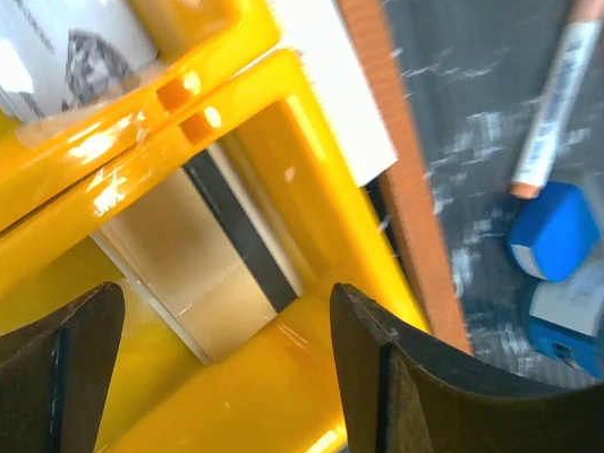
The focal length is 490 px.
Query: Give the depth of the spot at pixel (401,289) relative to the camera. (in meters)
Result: 0.169
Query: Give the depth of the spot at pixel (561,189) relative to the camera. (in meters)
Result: 0.272
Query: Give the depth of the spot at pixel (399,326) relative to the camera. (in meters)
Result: 0.106
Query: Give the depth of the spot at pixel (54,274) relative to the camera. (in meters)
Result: 0.180
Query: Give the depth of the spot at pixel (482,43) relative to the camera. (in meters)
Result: 0.262
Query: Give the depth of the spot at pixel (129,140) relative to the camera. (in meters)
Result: 0.114
